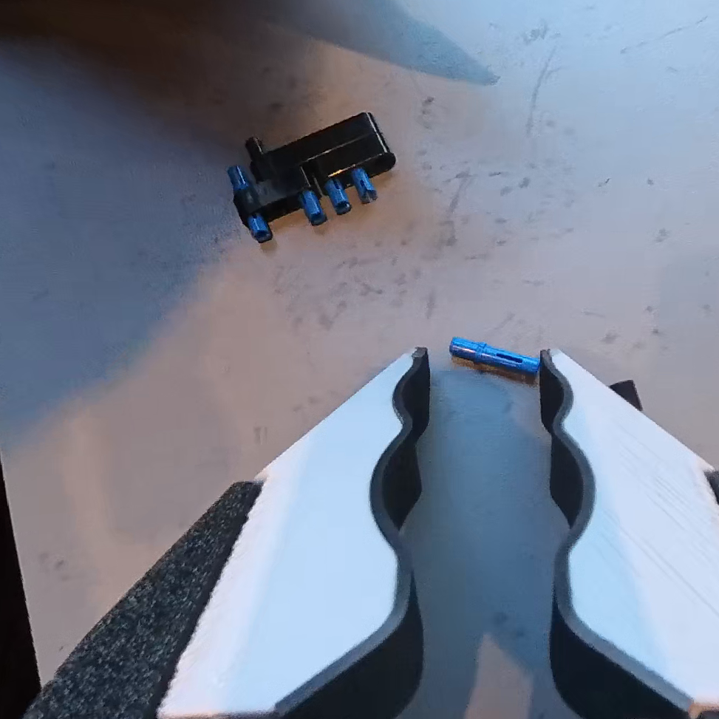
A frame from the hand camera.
**Is it more than 0.5 m from the camera to the surface at (x=5, y=532)?
a) Yes
b) No**
b

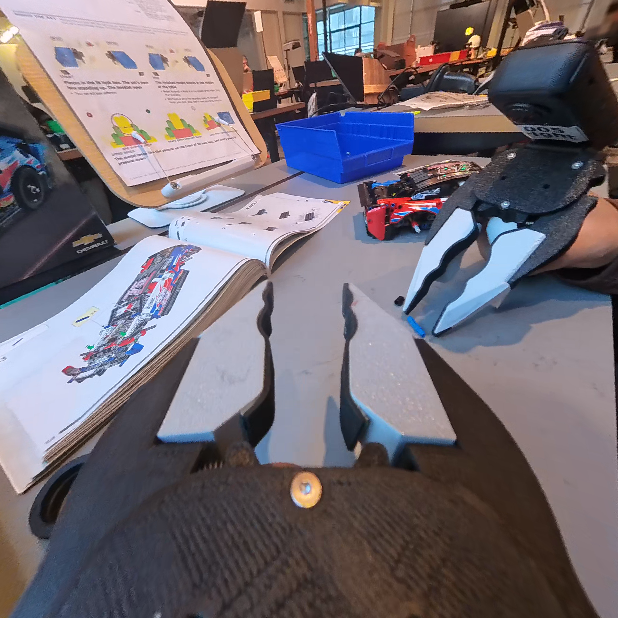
**Is it more than 0.22 m from the camera to the surface at (x=257, y=307)?
a) Yes
b) No**
b

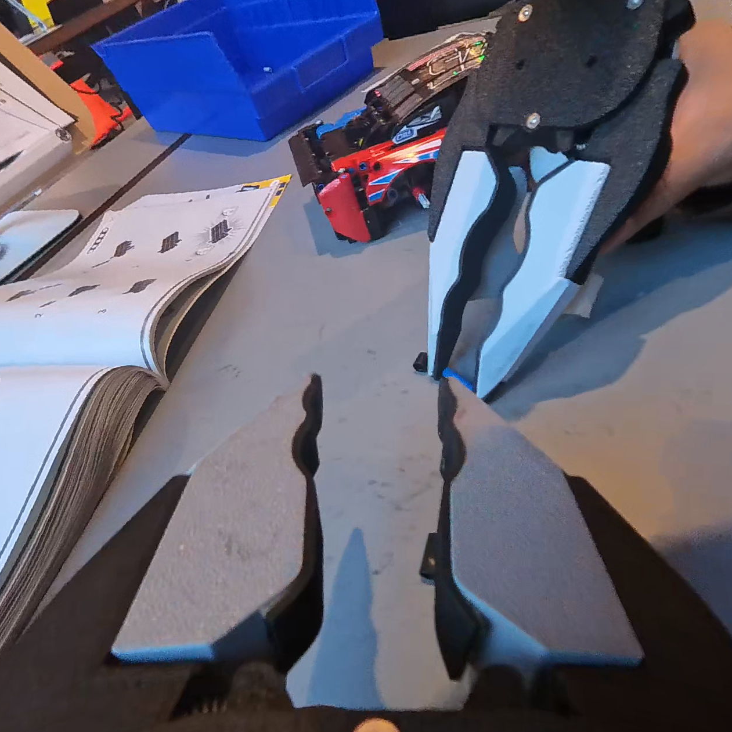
**Is it more than 0.3 m from the camera to the surface at (x=468, y=351)?
a) No
b) Yes**
a

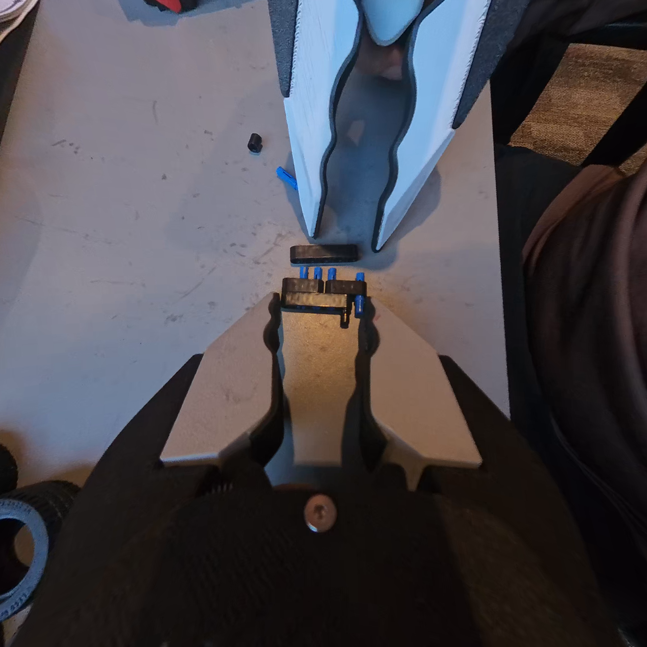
**Is it more than 0.5 m from the camera to the surface at (x=528, y=77)?
a) Yes
b) No**
a

